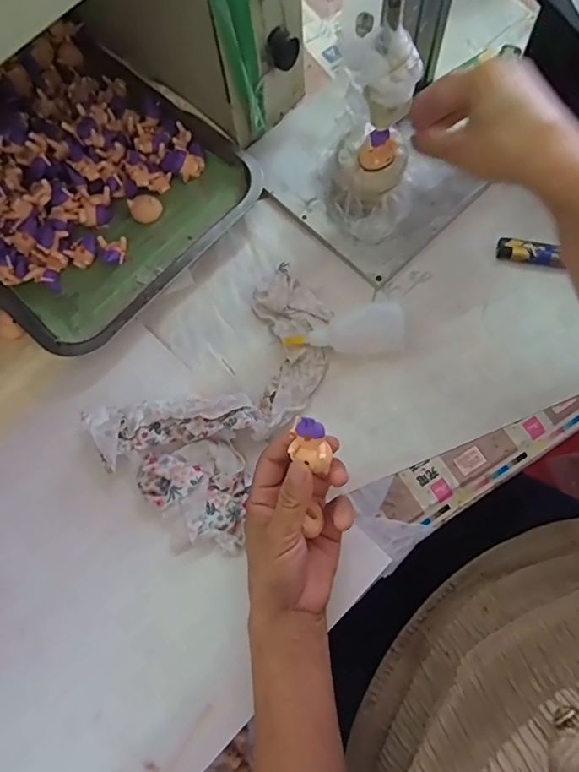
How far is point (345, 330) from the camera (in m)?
0.406
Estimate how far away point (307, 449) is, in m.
0.319
